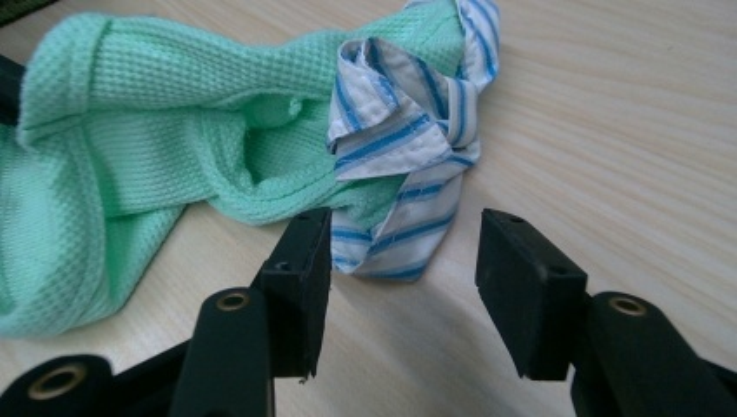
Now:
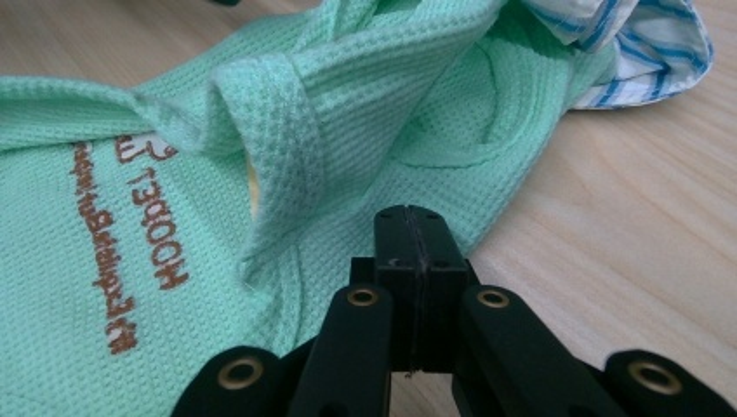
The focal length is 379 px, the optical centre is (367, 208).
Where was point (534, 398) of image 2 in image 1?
on the gripper
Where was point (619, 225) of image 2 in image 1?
hidden
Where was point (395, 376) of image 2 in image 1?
on the gripper
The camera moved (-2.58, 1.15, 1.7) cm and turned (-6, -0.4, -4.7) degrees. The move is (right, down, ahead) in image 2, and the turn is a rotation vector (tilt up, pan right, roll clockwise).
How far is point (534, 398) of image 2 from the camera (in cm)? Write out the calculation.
Match in image 1: it moves with the camera, so can't triangulate
Depth: about 4.7 cm
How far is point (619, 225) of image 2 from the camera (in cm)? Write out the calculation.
Match in image 1: hidden, so can't triangulate
Depth: about 11.7 cm
